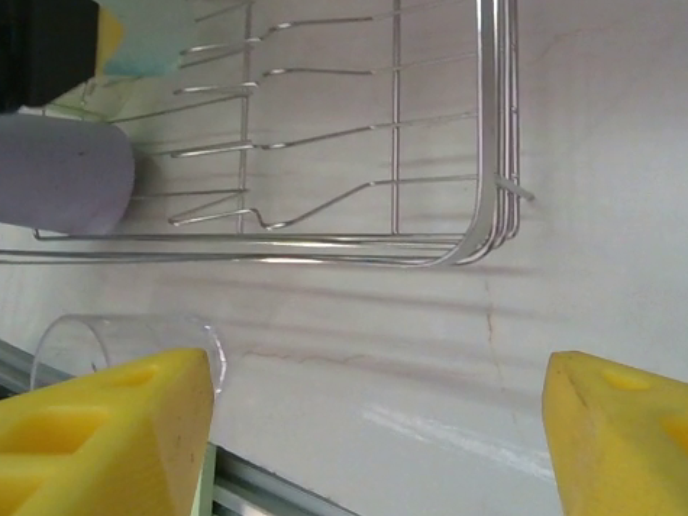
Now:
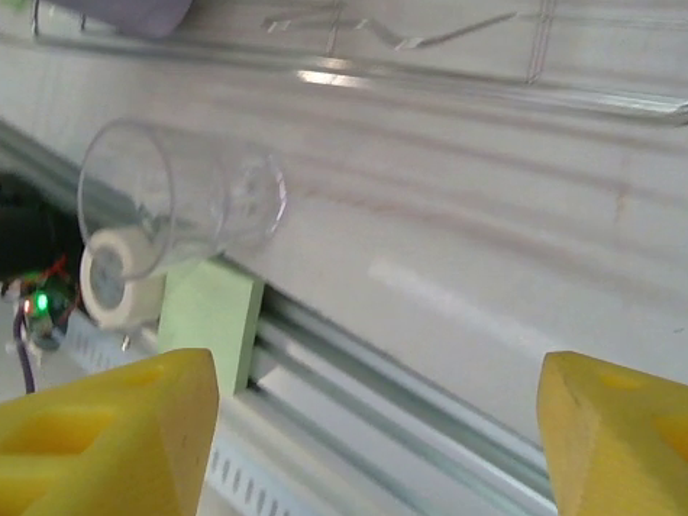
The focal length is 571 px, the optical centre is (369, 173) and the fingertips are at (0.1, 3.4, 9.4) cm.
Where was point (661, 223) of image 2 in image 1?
[525, 336]
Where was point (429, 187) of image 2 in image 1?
[340, 333]
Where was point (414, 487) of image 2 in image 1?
out of view
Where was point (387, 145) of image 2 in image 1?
[300, 302]
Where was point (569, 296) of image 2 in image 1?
[470, 413]
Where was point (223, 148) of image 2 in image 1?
[162, 326]
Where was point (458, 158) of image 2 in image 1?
[357, 305]
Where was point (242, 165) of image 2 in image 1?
[181, 339]
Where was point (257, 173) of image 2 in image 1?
[198, 342]
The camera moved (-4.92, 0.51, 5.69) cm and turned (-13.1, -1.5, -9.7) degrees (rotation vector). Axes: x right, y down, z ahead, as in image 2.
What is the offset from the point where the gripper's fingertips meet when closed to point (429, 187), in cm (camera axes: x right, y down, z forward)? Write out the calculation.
In image 1: (340, 333)
Lens distortion: small
Without the rotation = (340, 333) rotated by (13.1, 1.5, 9.7) degrees = (341, 193)
Disparity in x = 341 - 429 = -88 px
Pixels from centre = 341 - 369 = -28 px
Depth = (focal length * move right - pixels from centre * move ahead) / disparity = (571 * (-4.92) - (-28) * 5.69) / (-88) = (-2809.32 - (-159.32)) / (-88) = -2650 / (-88) = 30.1 cm
Right of the camera = (x - centre x) * depth / focal length = (429 - 369) * 30.1 / 571 = 3.2 cm
Down from the camera = (y - centre y) * depth / focal length = (187 - 173) * 30.1 / 571 = 0.7 cm
Offset = (right, down, depth) - fingertips = (3.2, 0.7, 30.1) - (0.1, 3.4, 9.4) = (3.1, -2.7, 20.7) cm
Would closing now pinch that exact spot? no
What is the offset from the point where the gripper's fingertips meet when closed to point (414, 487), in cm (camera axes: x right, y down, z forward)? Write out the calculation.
In image 1: out of view, so can't triangulate
Depth by eye ~ 29.8 cm
Right of the camera = (x - centre x) * depth / focal length = (414 - 369) * 29.8 / 571 = 2.3 cm
Down from the camera = (y - centre y) * depth / focal length = (487 - 173) * 29.8 / 571 = 16.4 cm
Offset = (right, down, depth) - fingertips = (2.3, 16.4, 29.8) - (0.1, 3.4, 9.4) = (2.2, 13.0, 20.4) cm
Would closing now pinch that exact spot? no
